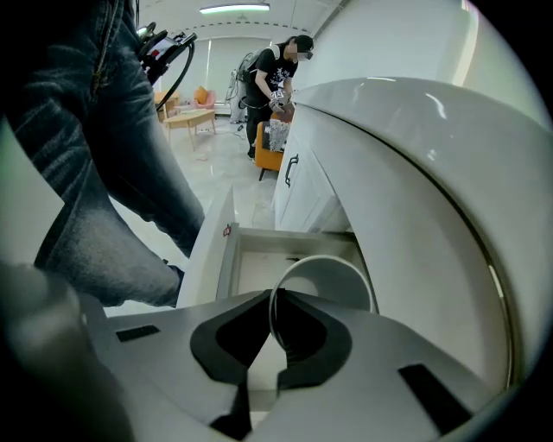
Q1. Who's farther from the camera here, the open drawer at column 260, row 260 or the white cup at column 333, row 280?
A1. As for the open drawer at column 260, row 260 and the white cup at column 333, row 280, the farther away is the open drawer.

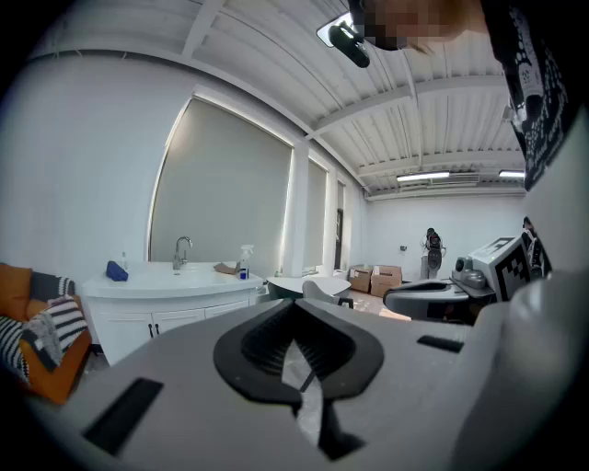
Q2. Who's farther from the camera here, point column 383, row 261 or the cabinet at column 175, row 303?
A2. As for point column 383, row 261 and the cabinet at column 175, row 303, the farther away is point column 383, row 261.

